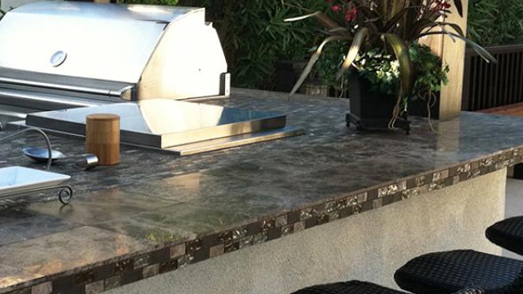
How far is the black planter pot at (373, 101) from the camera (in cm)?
341.8
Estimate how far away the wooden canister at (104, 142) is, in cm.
268.9
